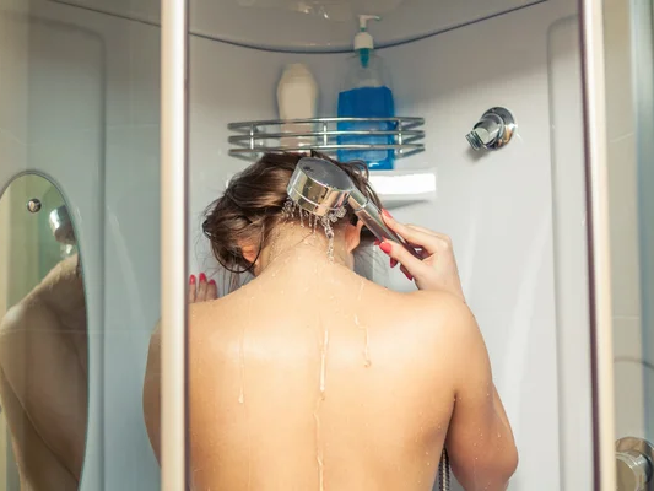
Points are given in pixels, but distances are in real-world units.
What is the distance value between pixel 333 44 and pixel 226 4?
0.66 ft

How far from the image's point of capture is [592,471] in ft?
3.33

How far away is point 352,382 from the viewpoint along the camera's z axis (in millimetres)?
1054

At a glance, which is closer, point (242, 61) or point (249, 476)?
point (249, 476)

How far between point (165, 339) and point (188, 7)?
398 millimetres

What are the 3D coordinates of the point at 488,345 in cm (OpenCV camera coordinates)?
(28, 17, 130)

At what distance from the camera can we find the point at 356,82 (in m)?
1.31

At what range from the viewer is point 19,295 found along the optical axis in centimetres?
105

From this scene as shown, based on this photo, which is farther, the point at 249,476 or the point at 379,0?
the point at 379,0

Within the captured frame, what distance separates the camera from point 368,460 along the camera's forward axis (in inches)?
41.3

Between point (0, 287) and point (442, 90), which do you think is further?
point (442, 90)

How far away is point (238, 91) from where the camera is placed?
49.5 inches

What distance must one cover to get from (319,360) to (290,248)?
0.19m

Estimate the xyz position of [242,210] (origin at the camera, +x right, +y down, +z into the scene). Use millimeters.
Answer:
(-137, -57, 1206)

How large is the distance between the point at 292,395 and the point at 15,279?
429 millimetres

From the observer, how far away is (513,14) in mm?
1271

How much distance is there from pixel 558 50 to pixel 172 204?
26.9 inches

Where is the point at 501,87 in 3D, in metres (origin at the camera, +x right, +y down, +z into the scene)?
(0.31, -0.28, 1.31)

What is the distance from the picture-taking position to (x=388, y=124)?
4.41 feet

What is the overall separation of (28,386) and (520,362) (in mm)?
785

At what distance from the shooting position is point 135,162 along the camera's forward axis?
0.94 meters
